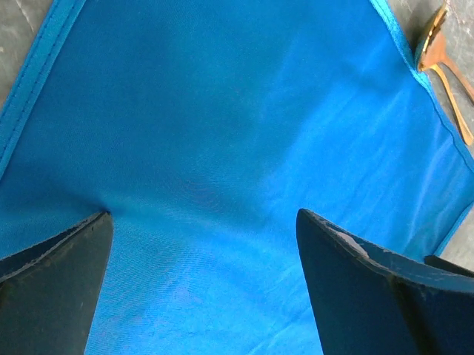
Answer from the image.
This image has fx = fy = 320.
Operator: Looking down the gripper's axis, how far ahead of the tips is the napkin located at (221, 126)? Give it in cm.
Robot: 4.6 centimetres
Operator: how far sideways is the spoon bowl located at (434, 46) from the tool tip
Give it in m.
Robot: 0.165 metres right
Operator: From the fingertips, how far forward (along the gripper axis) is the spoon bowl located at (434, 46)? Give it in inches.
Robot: 5.3 inches
